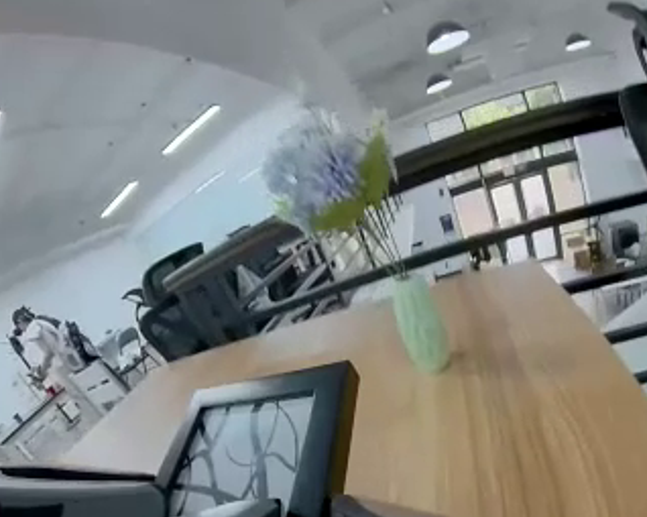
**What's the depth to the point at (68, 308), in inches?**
197.1

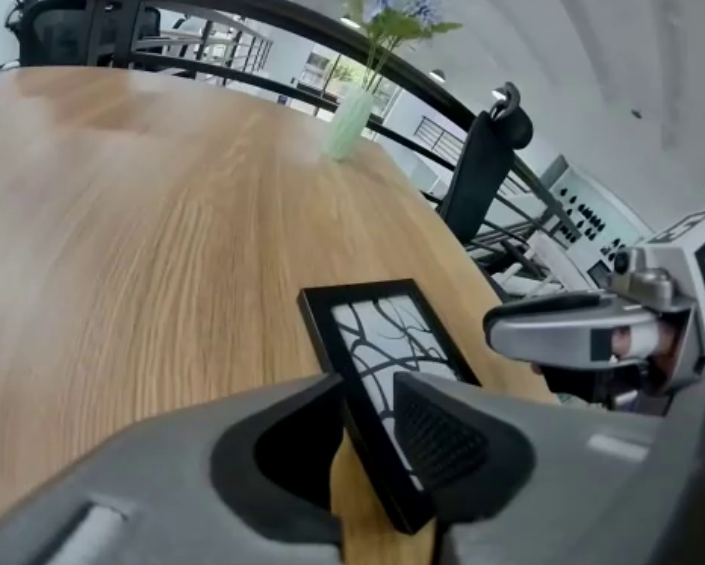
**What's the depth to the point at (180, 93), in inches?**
12.1

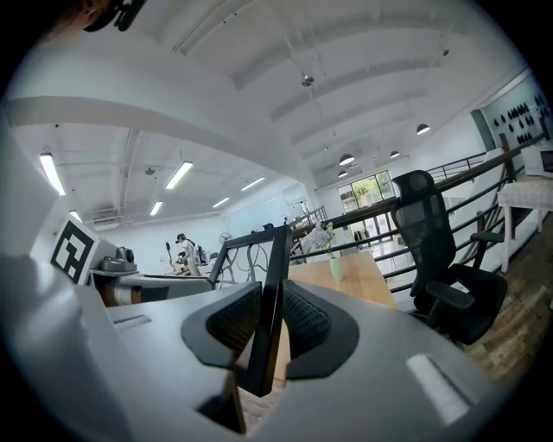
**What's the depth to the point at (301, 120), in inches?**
128.4

